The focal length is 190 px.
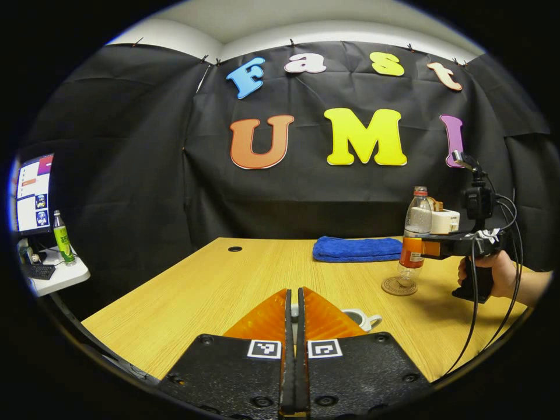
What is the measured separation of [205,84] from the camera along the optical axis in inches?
32.28

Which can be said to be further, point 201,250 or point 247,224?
point 247,224

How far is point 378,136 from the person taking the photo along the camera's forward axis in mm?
624

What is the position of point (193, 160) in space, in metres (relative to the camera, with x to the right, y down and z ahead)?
(-0.438, -0.281, 0.824)

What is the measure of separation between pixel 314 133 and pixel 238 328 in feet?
2.604

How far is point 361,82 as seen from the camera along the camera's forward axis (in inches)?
24.33

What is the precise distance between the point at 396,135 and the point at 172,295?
3.106ft

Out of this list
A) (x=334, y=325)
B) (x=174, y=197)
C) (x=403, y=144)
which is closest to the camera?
(x=334, y=325)

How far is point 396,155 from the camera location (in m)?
0.608

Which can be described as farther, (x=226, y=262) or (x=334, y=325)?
(x=226, y=262)

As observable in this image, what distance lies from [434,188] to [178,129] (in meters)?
1.240

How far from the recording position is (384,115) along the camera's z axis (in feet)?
1.972

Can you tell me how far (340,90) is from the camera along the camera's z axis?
655 millimetres

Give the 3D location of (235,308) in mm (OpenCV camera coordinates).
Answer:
(-86, 204, 288)

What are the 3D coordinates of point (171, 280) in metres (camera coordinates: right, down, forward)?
(-0.270, 0.192, 0.363)

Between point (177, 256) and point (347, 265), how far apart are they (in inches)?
29.67

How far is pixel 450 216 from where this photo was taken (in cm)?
39.2

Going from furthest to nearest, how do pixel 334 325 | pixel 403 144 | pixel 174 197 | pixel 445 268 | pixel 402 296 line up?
pixel 174 197
pixel 403 144
pixel 445 268
pixel 402 296
pixel 334 325

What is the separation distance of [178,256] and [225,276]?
20.03 inches

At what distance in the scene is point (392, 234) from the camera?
26.08 inches

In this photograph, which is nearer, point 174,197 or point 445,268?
point 445,268

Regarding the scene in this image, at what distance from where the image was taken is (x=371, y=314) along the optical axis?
242 millimetres

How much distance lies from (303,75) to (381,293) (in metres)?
1.072
